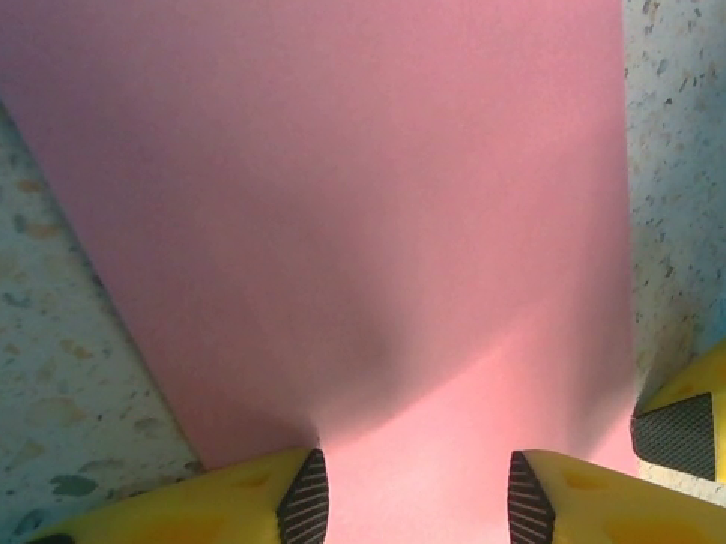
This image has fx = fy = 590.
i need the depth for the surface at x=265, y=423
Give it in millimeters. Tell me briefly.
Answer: Roughly 87 mm.
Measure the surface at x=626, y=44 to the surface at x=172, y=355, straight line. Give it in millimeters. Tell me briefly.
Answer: Approximately 94 mm.
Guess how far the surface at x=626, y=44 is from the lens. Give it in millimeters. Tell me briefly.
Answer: 104 mm from the camera.
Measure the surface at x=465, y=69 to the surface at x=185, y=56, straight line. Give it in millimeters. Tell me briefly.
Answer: Best guess: 41 mm.
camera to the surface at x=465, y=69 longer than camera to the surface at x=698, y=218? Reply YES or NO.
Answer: NO
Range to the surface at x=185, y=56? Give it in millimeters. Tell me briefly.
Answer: Roughly 66 mm.
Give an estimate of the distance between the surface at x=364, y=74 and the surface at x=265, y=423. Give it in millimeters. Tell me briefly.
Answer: I'd say 51 mm.
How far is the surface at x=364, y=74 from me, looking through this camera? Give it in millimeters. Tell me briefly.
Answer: Estimated at 78 mm.
